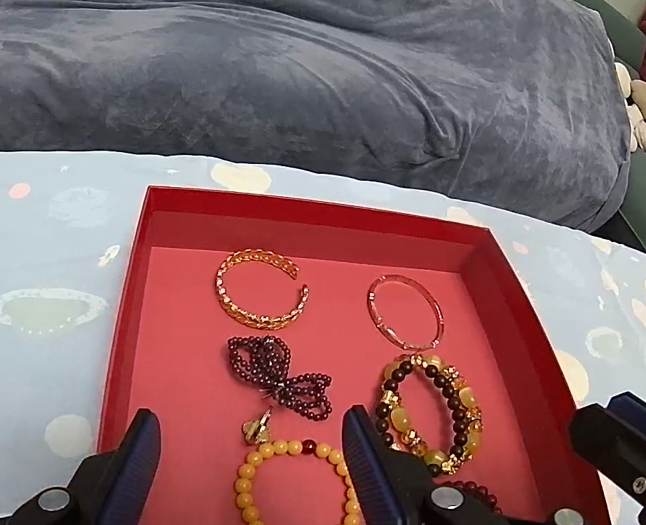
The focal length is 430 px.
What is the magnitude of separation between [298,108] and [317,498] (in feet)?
2.23

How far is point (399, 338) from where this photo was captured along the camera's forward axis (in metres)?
0.27

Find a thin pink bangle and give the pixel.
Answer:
(406, 312)

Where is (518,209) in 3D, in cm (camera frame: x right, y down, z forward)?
(48.0, -13.4, 97.2)

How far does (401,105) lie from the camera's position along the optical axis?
0.80 m

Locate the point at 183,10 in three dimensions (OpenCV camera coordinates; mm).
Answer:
(-291, -590, 833)

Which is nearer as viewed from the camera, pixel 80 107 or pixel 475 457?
pixel 475 457

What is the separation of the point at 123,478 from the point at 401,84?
2.824 ft

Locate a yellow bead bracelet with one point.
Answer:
(296, 503)

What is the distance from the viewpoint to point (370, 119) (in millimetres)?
782

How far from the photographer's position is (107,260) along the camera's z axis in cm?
25.2

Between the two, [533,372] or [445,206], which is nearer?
[533,372]

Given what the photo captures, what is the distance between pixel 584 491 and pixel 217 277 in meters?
0.25

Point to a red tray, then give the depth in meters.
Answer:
(539, 338), 0.245 meters

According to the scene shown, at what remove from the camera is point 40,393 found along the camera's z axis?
0.18m

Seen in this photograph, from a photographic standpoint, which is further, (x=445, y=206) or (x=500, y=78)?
(x=500, y=78)

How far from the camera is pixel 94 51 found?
638 mm

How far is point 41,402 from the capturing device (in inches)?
6.87

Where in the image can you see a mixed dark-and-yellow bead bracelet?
[434, 412]

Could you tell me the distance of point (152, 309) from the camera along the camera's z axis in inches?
9.19

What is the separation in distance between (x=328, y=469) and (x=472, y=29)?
1208mm

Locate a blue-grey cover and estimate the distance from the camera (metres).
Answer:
[214,44], 0.716 metres

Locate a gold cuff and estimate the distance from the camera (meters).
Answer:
(259, 296), 0.263 meters
